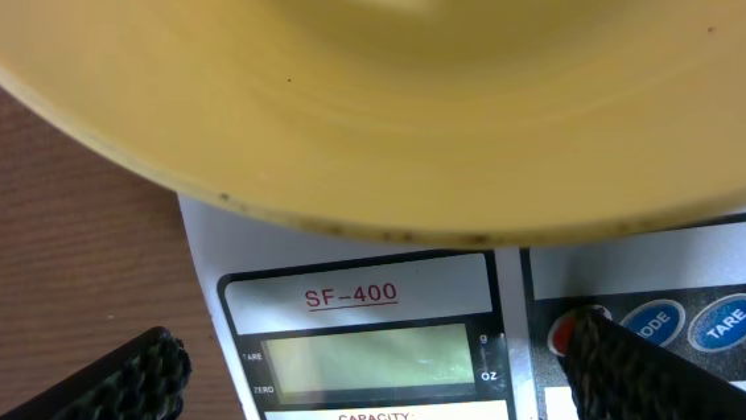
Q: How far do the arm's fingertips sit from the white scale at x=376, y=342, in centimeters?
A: 1.0 cm.
